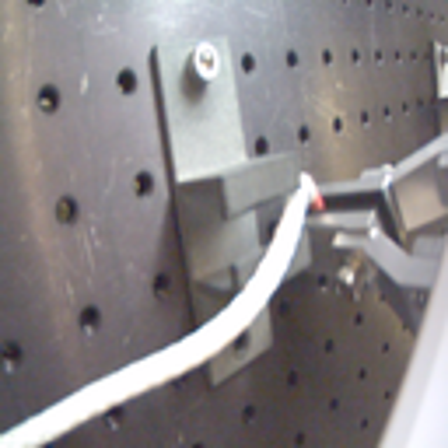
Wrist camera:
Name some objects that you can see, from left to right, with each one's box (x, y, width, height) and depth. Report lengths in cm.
1. gray metal bracket: [154, 38, 144, 347]; 9.6 cm
2. silver screw: [192, 42, 28, 42]; 11.5 cm

